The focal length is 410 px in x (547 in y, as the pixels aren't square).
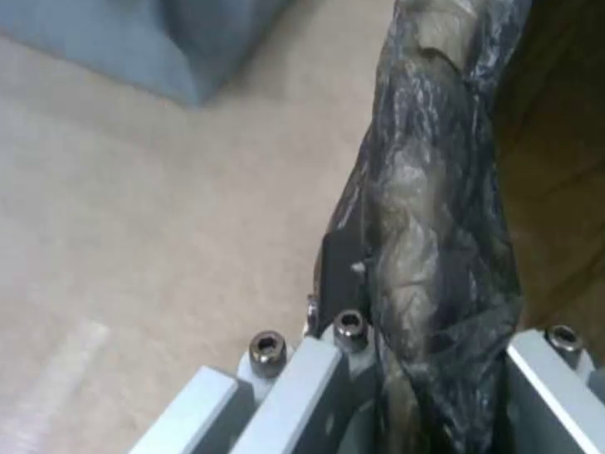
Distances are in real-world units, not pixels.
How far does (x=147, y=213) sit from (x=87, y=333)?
156 mm

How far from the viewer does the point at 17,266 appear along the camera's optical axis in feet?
1.96

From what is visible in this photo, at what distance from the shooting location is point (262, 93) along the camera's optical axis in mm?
763

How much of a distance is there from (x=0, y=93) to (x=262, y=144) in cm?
52.9

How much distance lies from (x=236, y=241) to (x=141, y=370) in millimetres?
177

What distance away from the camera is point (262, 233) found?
1.961 ft

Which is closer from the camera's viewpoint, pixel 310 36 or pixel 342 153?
pixel 342 153

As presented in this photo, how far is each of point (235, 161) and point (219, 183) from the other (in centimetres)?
4.2

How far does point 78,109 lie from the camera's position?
30.45 inches

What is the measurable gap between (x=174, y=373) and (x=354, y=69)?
52.4 centimetres

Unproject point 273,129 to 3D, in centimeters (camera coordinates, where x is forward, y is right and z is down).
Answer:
(71.1, -4.8, -12.6)

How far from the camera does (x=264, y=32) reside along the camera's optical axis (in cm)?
86.3

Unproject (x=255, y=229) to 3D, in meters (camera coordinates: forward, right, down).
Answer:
(0.602, -0.067, 0.003)

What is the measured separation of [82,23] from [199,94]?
0.23 metres

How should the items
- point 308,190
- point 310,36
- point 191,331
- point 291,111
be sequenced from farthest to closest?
point 310,36
point 291,111
point 308,190
point 191,331

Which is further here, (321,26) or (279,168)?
(321,26)

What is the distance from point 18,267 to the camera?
59.7 centimetres

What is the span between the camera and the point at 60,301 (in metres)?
0.56

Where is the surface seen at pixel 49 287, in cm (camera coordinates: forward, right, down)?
(57.5, -34.3, 6.2)

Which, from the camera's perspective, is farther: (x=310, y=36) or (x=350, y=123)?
(x=310, y=36)

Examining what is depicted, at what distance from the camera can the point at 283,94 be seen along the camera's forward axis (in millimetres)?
757

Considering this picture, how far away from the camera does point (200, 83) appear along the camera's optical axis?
723 mm

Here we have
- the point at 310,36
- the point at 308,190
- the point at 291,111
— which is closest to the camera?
the point at 308,190
